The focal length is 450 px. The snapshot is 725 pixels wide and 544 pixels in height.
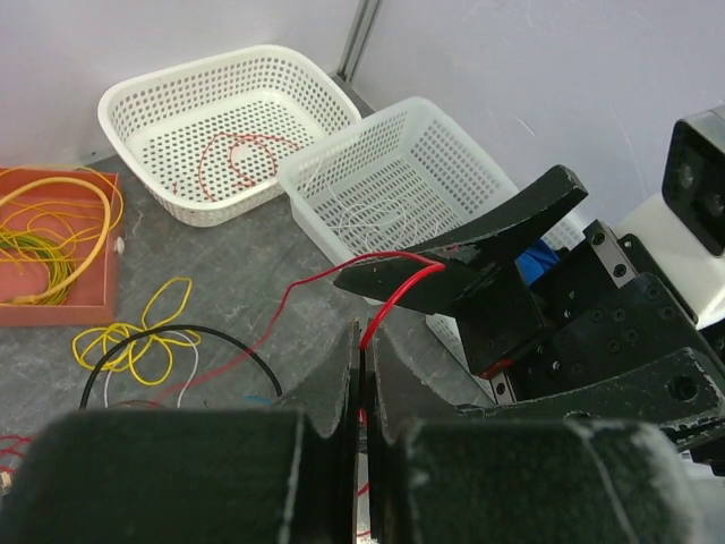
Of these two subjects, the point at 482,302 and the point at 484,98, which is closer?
the point at 482,302

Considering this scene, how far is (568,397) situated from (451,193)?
2.256ft

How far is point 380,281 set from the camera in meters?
0.224

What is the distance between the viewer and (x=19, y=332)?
49.8 cm

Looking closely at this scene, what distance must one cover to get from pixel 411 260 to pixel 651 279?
100 millimetres

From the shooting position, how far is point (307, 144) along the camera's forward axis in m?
0.771

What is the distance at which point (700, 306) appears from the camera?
0.163 m

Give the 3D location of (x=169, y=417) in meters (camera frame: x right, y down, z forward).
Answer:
(-0.015, 0.011, 0.033)

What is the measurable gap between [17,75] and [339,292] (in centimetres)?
46.5

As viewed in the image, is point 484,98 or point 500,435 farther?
point 484,98

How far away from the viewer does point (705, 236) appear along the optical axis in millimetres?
165

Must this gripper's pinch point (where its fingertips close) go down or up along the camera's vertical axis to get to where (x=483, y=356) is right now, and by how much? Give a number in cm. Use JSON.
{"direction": "down", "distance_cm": 2.4}

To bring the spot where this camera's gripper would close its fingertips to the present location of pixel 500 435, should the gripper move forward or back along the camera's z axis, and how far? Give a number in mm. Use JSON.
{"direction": "back", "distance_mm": 117}

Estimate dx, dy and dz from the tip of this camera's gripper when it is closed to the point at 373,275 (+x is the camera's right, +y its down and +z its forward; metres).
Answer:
(0.004, -0.018, 0.072)

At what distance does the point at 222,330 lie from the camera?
576 millimetres

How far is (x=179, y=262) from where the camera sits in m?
0.599

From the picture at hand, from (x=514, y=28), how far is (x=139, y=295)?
0.660m

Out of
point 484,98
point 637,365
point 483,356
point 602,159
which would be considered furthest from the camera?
point 484,98

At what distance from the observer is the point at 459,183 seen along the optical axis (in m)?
0.795

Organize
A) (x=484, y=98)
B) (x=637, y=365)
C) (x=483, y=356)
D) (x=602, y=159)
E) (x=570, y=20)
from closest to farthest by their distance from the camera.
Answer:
(x=637, y=365)
(x=483, y=356)
(x=570, y=20)
(x=602, y=159)
(x=484, y=98)

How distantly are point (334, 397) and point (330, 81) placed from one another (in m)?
0.747

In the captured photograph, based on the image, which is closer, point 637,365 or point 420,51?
point 637,365

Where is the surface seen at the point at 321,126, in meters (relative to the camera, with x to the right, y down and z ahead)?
(-0.085, -0.261, 0.784)

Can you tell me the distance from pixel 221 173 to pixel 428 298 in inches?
21.19

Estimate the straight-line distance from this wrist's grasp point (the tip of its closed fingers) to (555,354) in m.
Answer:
0.104

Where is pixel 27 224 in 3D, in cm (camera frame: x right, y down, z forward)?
(-42.8, -6.1, 55.0)

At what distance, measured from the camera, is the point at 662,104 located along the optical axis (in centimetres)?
59.2
